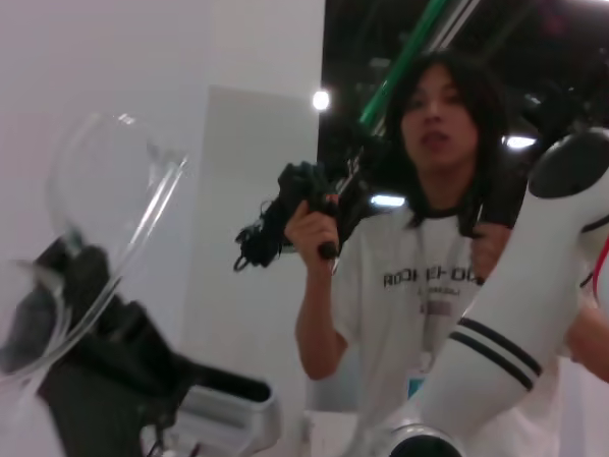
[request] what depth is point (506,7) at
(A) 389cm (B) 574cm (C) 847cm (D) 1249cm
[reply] (A)
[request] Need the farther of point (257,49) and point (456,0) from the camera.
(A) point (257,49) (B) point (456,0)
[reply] (B)
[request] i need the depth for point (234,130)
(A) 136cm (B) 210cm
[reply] (B)
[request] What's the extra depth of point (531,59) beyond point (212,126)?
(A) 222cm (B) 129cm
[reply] (A)
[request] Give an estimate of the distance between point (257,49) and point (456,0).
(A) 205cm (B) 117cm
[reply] (B)
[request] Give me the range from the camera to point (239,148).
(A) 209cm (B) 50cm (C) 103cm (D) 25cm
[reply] (A)
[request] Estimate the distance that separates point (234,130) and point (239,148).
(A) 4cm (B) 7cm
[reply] (B)
